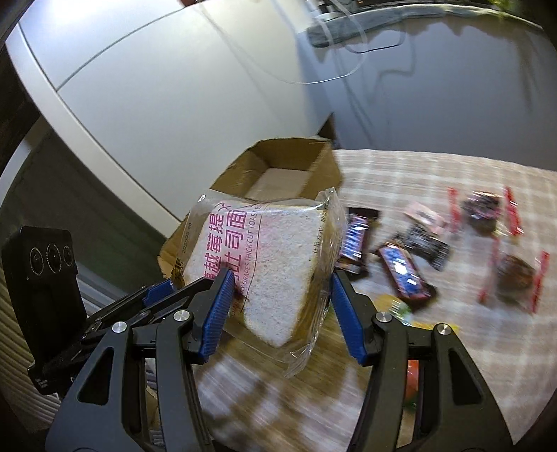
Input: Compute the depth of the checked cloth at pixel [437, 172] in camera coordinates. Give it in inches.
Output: About 8.6 in
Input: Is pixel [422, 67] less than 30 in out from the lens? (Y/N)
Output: Y
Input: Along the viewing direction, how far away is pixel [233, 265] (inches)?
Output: About 4.9 in
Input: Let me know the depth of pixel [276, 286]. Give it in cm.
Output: About 10.8 cm
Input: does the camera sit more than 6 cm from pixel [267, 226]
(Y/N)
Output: Y
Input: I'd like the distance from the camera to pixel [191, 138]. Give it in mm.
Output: About 370 mm
